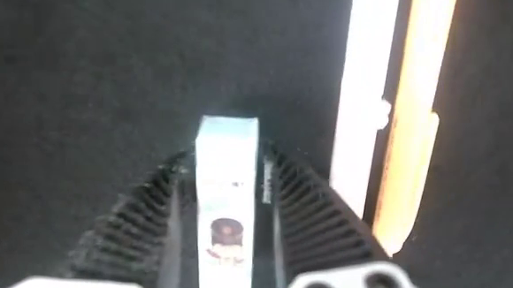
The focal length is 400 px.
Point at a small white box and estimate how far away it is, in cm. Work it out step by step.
Position in the image: (227, 140)
Opposite edges: (198, 210), (254, 213)
Size in the image = √((254 − 198)² + (213 − 210)²) = 56 px
Real size ≈ 1.7 cm
Distance = focal length × real size ÷ size in the image = 400 × 1.7 ÷ 56 = 12.1 cm
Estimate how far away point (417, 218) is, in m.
0.141
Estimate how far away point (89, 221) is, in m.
0.141
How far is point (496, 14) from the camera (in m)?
0.119
